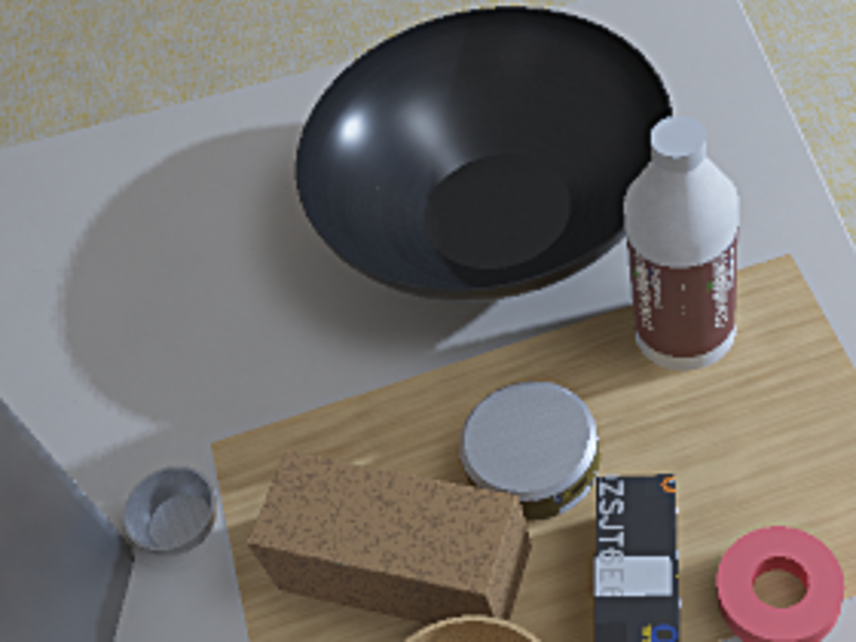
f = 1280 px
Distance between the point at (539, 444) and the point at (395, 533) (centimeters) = 11
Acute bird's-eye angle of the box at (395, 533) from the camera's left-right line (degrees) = 18
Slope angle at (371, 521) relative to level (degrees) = 0
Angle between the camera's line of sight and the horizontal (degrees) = 52
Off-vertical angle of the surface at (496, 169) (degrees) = 89
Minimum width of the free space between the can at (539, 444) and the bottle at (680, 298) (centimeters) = 6
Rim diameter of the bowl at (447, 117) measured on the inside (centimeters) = 25
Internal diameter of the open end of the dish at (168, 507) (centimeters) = 6
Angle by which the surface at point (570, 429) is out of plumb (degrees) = 89
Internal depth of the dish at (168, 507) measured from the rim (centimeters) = 2
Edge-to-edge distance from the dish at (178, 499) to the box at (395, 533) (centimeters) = 5
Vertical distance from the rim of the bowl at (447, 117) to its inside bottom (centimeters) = 7
